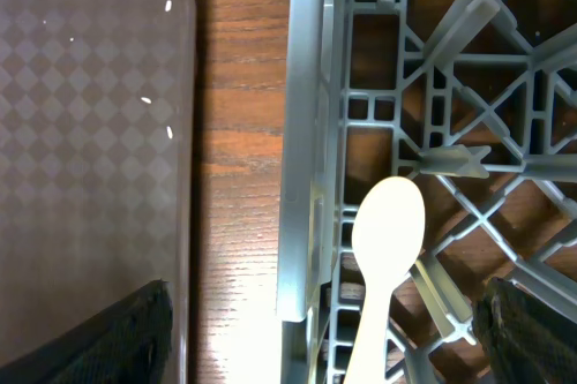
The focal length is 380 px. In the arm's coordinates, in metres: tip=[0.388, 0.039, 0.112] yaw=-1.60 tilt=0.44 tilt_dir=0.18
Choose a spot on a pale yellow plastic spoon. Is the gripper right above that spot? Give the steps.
Pale yellow plastic spoon: pixel (390, 216)
Spot straight below the gripper: (335, 256)
Gap right in the picture ≈ 0.025 m
Gap up in the picture ≈ 0.016 m
Picture right, in the arm's axes = (cos(yaw), sin(yaw)) = (cos(-1.60), sin(-1.60)) = (-0.029, -1.000)
Picture up, in the arm's axes = (-sin(yaw), cos(yaw)) = (1.000, -0.029)
Move = gap right × picture right + gap up × picture up = 0.025 × (-0.029, -1.000) + 0.016 × (1.000, -0.029) = (0.015, -0.025) m
Goal = tip + move = (0.388, 0.039) + (0.015, -0.025) = (0.403, 0.014) m
Length of the move = √(0.015² + (-0.025)²) = 0.029 m
Lined up (within 0.02 m)? 0.029 ≥ 0.02, so no
